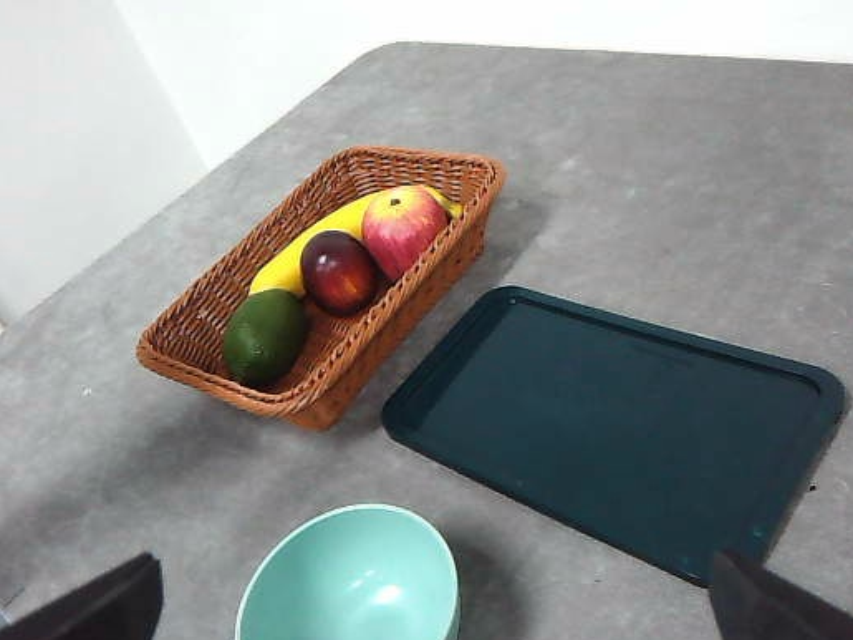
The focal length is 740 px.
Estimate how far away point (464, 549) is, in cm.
45.4
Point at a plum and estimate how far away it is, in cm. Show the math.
Location: (337, 271)
Edge pixels: (312, 300), (363, 248)
Size in the image = sqrt((363 - 312)^2 + (300 - 248)^2) = 73 px
Real size: about 5.9 cm
Depth = focal length * real size / size in the image = 740 * 5.9 / 73 = 59.8 cm
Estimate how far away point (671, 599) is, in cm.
39.8
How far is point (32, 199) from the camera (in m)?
1.37
